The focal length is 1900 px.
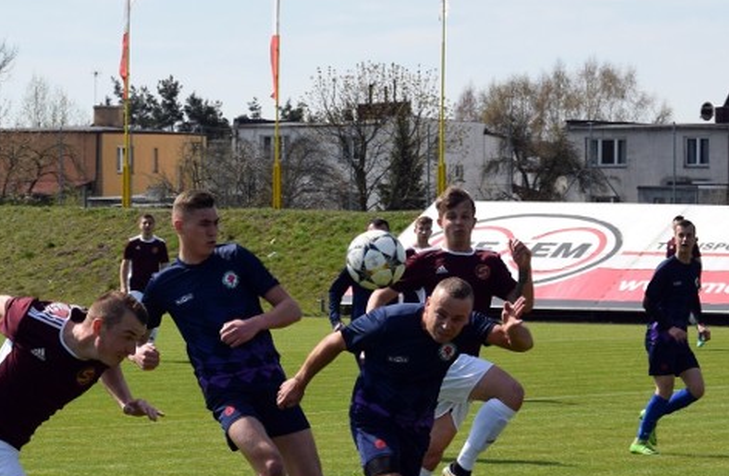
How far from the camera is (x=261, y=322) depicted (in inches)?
408

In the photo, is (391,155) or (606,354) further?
(391,155)

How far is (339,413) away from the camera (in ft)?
73.2

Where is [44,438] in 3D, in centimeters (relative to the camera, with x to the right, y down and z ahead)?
(-325, 203, 1915)

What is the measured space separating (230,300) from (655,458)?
26.5ft

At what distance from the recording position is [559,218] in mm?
48381

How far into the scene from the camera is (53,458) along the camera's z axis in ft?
56.8

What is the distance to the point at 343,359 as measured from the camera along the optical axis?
31874 millimetres

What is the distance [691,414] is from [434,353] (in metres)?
13.0

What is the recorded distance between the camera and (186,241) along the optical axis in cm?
1094

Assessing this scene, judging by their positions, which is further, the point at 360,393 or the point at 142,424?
the point at 142,424

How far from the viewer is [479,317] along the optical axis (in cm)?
1028

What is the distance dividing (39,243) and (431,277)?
162 feet

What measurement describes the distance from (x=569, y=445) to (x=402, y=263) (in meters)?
7.92

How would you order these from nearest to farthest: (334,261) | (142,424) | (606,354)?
1. (142,424)
2. (606,354)
3. (334,261)

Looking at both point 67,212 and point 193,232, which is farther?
point 67,212

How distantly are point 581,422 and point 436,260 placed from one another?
8.65 m

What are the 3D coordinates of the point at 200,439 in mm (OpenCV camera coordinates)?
(-1670, 2046, 19194)

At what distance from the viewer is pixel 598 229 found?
47.6m

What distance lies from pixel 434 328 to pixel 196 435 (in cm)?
1023

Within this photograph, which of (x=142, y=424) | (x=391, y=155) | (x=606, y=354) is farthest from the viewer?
(x=391, y=155)

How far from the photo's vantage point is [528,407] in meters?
23.3

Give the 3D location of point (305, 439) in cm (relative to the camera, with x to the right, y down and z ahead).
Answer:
(-34, 115, 1084)
